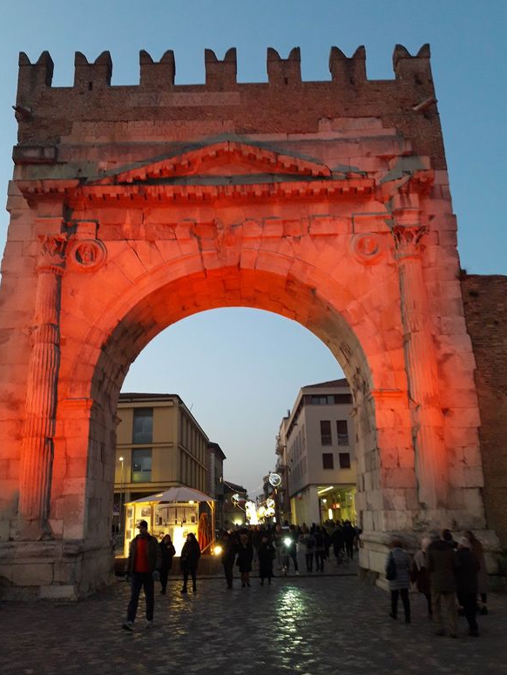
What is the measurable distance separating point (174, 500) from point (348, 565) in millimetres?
6119

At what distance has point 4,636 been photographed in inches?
322

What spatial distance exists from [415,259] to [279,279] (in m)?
3.17

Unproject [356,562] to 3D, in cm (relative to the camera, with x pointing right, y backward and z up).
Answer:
(371, -2141, -808)

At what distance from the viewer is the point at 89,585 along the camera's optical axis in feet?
41.1

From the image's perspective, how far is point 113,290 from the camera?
13.8 metres

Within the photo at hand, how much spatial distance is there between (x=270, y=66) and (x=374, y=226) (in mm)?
5478

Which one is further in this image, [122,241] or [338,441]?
[338,441]

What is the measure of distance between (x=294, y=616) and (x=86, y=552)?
16.7ft

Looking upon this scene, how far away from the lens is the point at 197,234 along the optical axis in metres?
14.2

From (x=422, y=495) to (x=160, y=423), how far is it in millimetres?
30502

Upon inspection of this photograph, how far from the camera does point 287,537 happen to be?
18.2 m

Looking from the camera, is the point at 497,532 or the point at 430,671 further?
the point at 497,532

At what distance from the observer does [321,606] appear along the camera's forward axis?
10.2 metres

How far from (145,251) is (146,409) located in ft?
93.7

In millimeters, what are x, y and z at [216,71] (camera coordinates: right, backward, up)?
(-977, -15718, 7023)

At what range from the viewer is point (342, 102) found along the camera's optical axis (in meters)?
15.3

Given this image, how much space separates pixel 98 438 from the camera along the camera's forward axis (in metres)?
13.7

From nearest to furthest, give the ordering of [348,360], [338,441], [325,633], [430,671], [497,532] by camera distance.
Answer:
[430,671], [325,633], [497,532], [348,360], [338,441]

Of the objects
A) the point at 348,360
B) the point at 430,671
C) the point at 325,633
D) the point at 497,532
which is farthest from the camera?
the point at 348,360

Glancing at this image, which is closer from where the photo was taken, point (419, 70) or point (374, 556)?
point (374, 556)

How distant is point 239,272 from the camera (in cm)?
1436

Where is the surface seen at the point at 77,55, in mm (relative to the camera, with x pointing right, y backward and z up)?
(-4738, -16092, 7630)
